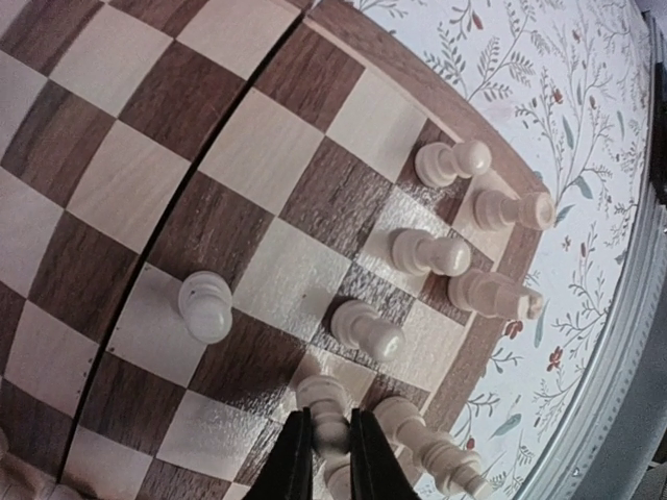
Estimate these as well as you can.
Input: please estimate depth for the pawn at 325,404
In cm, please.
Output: about 9.3 cm
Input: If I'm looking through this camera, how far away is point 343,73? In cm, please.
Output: about 11.1 cm
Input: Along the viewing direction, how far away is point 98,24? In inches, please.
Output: about 3.2 in
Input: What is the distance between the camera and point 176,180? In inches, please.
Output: about 3.7 in
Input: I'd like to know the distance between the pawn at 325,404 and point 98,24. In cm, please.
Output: about 13.6 cm
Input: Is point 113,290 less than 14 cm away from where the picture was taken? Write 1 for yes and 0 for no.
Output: 1
